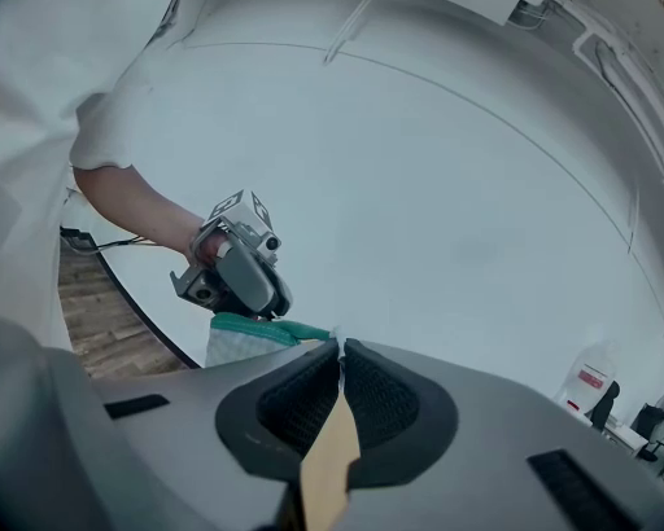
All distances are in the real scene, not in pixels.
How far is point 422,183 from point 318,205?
0.48 meters

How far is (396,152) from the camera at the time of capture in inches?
30.47

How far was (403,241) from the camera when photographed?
2.646 feet

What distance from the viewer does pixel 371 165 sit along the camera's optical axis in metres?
0.80

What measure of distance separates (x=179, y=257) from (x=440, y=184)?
144.8 centimetres

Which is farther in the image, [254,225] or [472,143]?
[472,143]

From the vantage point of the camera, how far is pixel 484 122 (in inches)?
26.69

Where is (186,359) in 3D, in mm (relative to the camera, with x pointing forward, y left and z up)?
(1057, 930, -621)

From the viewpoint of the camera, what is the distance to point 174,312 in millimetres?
1044

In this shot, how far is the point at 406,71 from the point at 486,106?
482 mm

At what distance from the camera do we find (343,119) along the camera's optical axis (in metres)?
0.79

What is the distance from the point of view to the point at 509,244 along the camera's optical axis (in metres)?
0.73

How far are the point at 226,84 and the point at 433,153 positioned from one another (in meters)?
1.34

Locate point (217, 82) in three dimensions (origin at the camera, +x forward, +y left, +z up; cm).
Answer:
(87.6, 79.7, 119.5)

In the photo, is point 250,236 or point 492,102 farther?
point 492,102

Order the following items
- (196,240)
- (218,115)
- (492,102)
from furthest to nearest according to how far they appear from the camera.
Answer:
(218,115)
(492,102)
(196,240)

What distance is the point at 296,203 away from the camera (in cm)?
86.5

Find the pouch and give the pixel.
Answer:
(241, 338)
